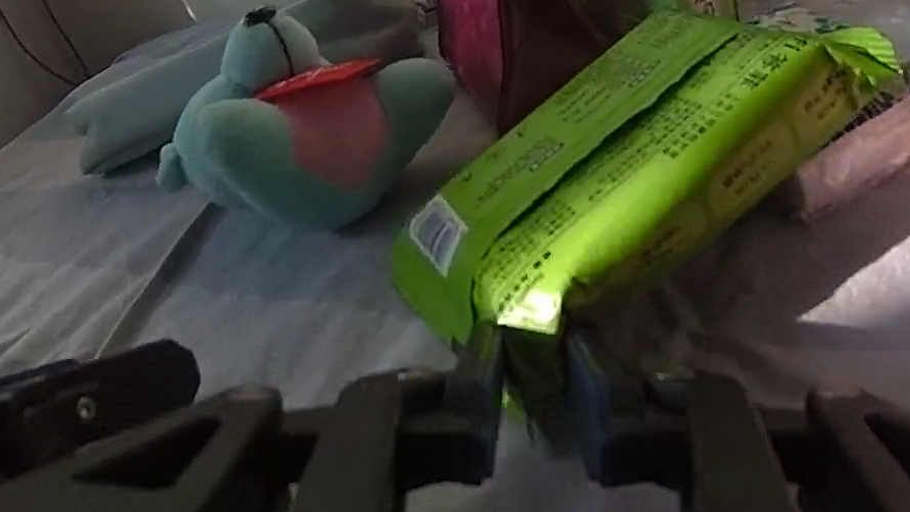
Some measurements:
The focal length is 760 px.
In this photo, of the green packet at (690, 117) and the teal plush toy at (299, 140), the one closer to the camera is the green packet.
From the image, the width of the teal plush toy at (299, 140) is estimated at 2.1 inches.
